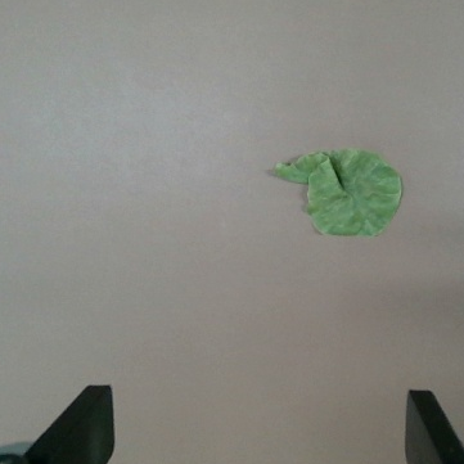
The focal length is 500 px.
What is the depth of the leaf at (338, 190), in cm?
60.2
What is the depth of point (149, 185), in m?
0.61
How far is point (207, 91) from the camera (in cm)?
59.3
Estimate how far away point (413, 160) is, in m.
0.59
